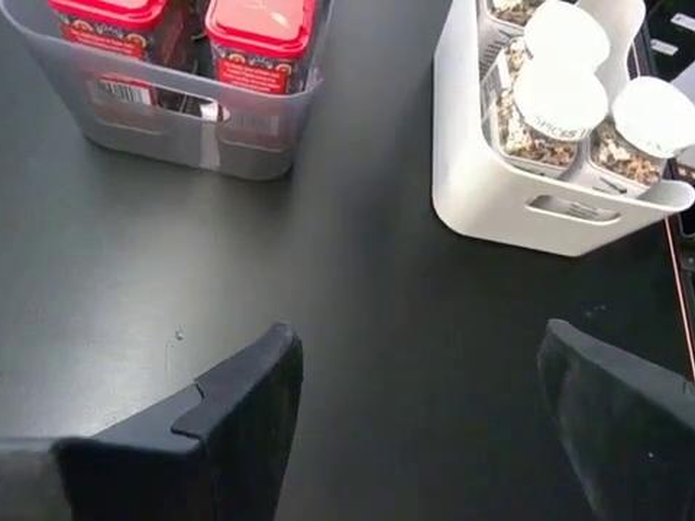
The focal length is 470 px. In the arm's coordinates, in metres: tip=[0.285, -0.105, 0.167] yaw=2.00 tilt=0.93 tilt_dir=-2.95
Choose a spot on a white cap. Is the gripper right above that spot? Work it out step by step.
White cap: at (656, 116)
Spot straight below the gripper: (305, 454)
Gap right in the image ≈ 0.146 m
Gap up in the image ≈ 0.150 m
Image right, in the arm's axes = (cos(yaw), sin(yaw)) = (cos(2.00), sin(2.00)) = (-0.416, 0.909)
Image up, in the arm's axes = (-sin(yaw), cos(yaw)) = (-0.909, -0.416)
Move = gap right × image right + gap up × image up = 0.146 × (-0.416, 0.909) + 0.150 × (-0.909, -0.416) = (-0.197, 0.070) m
Goal = tip + move = (0.285, -0.105) + (-0.197, 0.070) = (0.088, -0.035) m
Distance to move = √((-0.197)² + 0.070²) = 0.209 m
Lined up (within 0.02 m)? 0.209 ≥ 0.02, so no
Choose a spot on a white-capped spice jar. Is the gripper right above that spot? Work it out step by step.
White-capped spice jar: at (548, 113)
Spot straight below the gripper: (305, 454)
Gap right in the image ≈ 0.083 m
Gap up in the image ≈ 0.138 m
Image right, in the arm's axes = (cos(yaw), sin(yaw)) = (cos(2.00), sin(2.00)) = (-0.416, 0.909)
Image up, in the arm's axes = (-sin(yaw), cos(yaw)) = (-0.909, -0.416)
Move = gap right × image right + gap up × image up = 0.083 × (-0.416, 0.909) + 0.138 × (-0.909, -0.416) = (-0.160, 0.018) m
Goal = tip + move = (0.285, -0.105) + (-0.160, 0.018) = (0.125, -0.087) m
Distance to move = √((-0.160)² + 0.018²) = 0.161 m
Lined up (within 0.02 m)? 0.161 ≥ 0.02, so no
